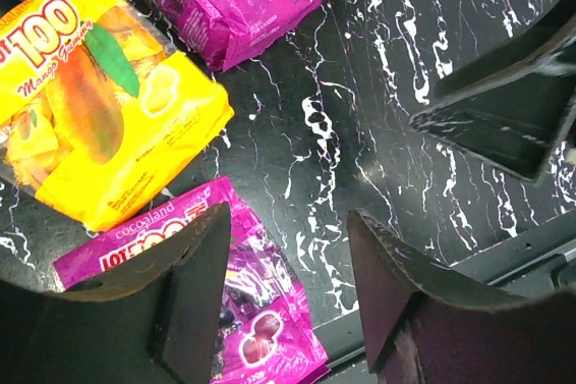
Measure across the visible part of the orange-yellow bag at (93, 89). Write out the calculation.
True size ≈ 13.6 cm
Edge pixels: (10, 180), (151, 27)
Apparent size = √((151 - 10)² + (180 - 27)²) = 208 px
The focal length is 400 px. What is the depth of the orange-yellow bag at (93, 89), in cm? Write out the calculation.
Depth = focal length · true size / apparent size = 400 · 13.6 / 208 = 26.2 cm
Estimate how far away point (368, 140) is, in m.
0.395
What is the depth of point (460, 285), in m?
0.076
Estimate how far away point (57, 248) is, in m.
0.294
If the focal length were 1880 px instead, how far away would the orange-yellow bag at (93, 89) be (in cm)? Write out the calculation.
Depth = focal length · true size / apparent size = 1880 · 13.6 / 208 = 122.9 cm
